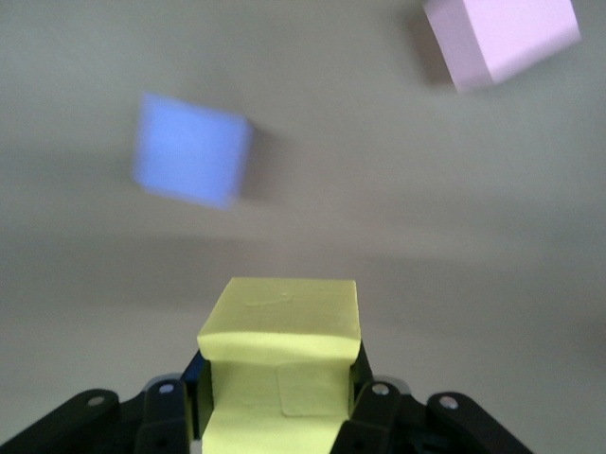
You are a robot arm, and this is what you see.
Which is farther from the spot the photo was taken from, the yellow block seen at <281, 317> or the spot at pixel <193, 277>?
The spot at pixel <193, 277>.

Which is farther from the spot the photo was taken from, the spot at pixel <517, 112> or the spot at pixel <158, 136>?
The spot at pixel <517, 112>.

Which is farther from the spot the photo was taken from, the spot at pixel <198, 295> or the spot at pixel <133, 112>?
The spot at pixel <198, 295>.

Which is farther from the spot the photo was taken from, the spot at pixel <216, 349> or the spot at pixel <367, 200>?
The spot at pixel <367, 200>.

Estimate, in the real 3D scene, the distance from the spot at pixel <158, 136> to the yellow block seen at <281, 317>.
164 mm.

